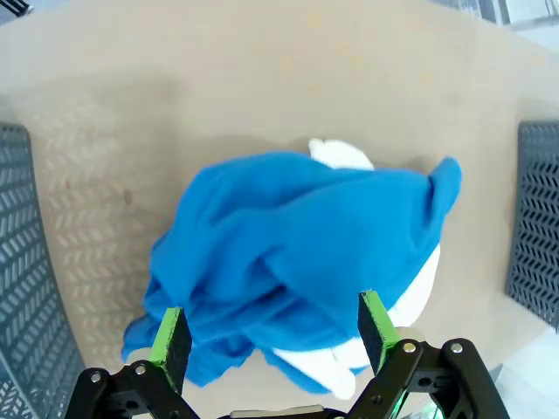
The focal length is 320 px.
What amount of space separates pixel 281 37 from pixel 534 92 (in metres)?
0.41

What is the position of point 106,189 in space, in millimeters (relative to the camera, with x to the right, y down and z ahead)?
(-148, -19, 244)

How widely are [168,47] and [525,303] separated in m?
0.56

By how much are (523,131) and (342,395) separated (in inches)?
16.24

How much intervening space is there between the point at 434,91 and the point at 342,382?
0.31 m

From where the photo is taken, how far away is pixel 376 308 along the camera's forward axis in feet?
0.40

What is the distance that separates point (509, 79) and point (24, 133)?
0.57 meters

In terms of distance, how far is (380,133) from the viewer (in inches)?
11.65

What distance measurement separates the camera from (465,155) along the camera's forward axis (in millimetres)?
331

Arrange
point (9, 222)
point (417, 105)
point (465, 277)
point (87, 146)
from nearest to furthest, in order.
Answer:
point (9, 222)
point (87, 146)
point (417, 105)
point (465, 277)

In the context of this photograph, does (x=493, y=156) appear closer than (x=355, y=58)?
No

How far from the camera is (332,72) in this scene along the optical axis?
0.27 meters

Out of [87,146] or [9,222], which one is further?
[87,146]

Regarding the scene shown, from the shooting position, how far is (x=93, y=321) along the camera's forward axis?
26.4 centimetres

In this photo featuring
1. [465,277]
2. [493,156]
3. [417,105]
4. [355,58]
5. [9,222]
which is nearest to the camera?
[9,222]

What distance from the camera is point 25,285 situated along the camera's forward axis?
0.19 m

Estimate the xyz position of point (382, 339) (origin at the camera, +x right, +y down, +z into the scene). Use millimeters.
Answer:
(37, 46, 103)

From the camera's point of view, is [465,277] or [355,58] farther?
[465,277]

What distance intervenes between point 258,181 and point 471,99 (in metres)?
0.31

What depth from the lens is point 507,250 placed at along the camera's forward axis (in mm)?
392

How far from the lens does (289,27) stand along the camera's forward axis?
25.2cm

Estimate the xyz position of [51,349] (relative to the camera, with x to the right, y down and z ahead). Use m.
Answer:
(-0.200, 0.121, 0.208)

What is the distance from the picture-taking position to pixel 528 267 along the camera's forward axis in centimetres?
35.7
